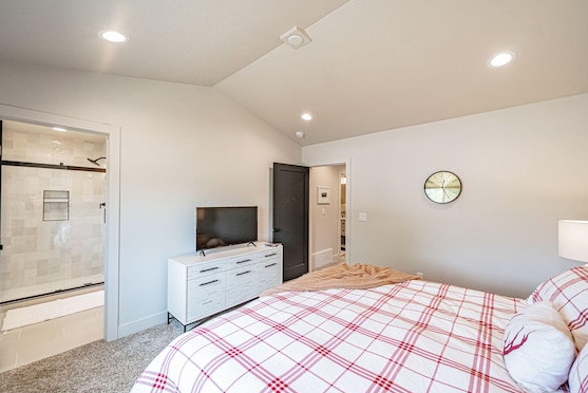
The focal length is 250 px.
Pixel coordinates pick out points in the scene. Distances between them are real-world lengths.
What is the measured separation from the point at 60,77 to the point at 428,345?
3.33 m

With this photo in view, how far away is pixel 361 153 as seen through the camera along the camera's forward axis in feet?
12.5

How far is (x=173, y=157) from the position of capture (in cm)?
291

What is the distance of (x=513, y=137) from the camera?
2.59 metres

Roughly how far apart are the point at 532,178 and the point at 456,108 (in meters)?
1.06

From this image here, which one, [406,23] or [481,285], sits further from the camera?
[481,285]

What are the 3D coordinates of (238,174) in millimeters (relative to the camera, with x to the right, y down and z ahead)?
(-783, -303, 3567)

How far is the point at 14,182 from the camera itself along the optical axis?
3.41m

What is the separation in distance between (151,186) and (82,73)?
45.3 inches

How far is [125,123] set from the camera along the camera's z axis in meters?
2.58

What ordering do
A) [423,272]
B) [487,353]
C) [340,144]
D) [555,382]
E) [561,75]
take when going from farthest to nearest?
[340,144] → [423,272] → [561,75] → [487,353] → [555,382]

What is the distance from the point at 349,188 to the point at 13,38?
363 cm

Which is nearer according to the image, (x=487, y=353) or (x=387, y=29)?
(x=487, y=353)

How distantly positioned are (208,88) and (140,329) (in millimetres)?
2857

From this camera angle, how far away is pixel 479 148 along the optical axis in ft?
9.17

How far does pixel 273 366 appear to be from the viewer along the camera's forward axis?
103 centimetres

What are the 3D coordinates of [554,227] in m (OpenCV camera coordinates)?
(2.60, 0.31, 2.39)

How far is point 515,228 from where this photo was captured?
2579mm

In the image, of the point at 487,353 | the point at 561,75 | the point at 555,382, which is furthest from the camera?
the point at 561,75

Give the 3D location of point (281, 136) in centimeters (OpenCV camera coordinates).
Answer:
(-20, -99, 418)

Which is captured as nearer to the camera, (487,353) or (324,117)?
(487,353)

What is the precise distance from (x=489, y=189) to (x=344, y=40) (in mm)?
2245

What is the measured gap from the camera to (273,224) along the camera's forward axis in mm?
3916
